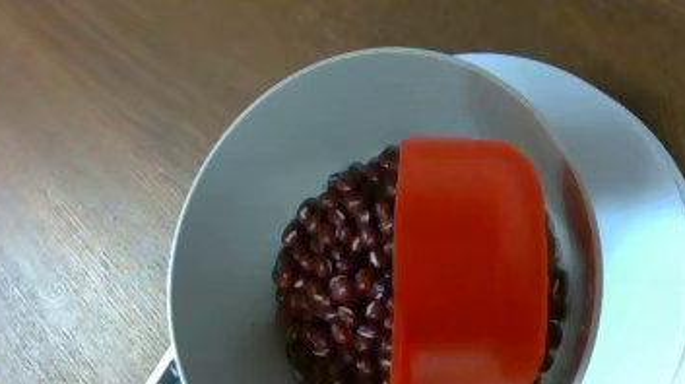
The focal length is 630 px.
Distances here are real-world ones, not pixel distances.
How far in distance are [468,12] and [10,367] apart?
28.9 cm

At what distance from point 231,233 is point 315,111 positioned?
46 mm

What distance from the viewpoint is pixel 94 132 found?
13.53 inches

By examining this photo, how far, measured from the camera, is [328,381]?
0.633 ft

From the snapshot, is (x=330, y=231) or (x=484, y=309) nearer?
(x=484, y=309)

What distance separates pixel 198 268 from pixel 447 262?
0.334ft

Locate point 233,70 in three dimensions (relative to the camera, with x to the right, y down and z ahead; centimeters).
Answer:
(-5.0, -5.6, 30.7)

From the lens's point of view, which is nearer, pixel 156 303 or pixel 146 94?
pixel 156 303

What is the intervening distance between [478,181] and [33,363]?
0.29 m

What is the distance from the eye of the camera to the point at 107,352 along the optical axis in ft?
1.01

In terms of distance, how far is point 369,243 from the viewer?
195 mm

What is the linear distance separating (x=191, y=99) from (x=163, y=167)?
0.116 feet

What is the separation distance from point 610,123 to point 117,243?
0.783 ft

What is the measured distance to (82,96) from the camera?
0.35 m

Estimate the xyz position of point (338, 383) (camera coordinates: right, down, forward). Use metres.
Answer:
(-0.001, 0.059, 0.191)

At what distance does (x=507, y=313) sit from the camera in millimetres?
108

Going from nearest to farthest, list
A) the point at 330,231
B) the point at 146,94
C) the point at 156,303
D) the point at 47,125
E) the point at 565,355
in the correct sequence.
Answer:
the point at 565,355 → the point at 330,231 → the point at 156,303 → the point at 146,94 → the point at 47,125

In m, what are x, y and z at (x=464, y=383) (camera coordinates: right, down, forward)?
(0.022, 0.034, 0.110)

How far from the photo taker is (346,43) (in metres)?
0.28

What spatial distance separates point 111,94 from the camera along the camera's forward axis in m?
0.34

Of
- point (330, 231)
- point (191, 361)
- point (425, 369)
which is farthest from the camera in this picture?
point (330, 231)

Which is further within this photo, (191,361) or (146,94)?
(146,94)

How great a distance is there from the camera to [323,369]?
195mm
